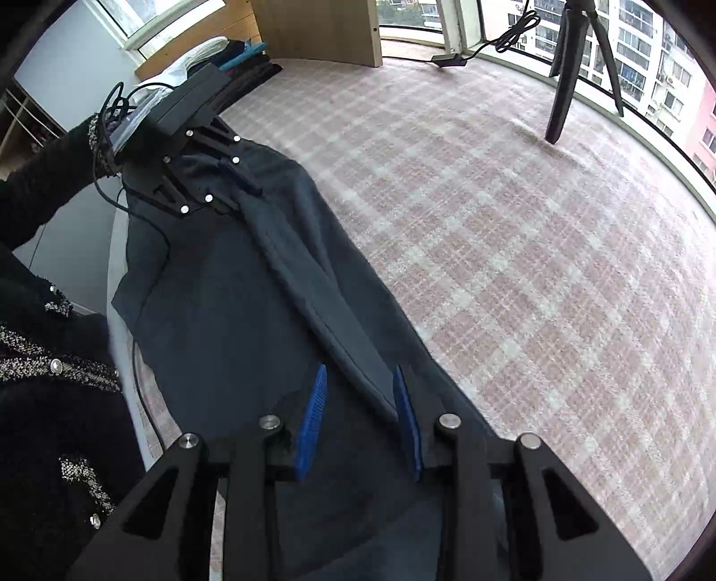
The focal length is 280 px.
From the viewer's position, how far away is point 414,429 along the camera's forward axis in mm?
80

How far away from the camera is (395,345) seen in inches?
7.08

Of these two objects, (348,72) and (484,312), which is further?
(348,72)

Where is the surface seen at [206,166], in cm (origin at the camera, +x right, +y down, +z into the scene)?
(-21.2, -18.8, 31.1)

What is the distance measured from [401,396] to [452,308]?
100mm

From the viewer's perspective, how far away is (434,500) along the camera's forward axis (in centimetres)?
13.0

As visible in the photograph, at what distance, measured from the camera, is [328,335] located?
7.08 inches

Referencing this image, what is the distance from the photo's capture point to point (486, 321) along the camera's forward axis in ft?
0.56

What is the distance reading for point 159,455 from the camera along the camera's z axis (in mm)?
201

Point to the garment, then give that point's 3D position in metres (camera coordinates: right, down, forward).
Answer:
[215, 322], at (-0.129, 0.021, 0.224)

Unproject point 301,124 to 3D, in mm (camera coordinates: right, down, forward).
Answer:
(-76, -237, 311)

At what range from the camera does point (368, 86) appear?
1.021ft

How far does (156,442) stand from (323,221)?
0.956ft

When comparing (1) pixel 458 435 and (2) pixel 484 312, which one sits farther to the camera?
(2) pixel 484 312

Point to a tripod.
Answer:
(568, 75)

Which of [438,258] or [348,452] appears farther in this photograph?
[438,258]

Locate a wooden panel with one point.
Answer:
[317, 31]

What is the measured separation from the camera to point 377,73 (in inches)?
12.73

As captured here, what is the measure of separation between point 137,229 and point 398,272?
40.2 cm

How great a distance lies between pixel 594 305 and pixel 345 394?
19.6cm
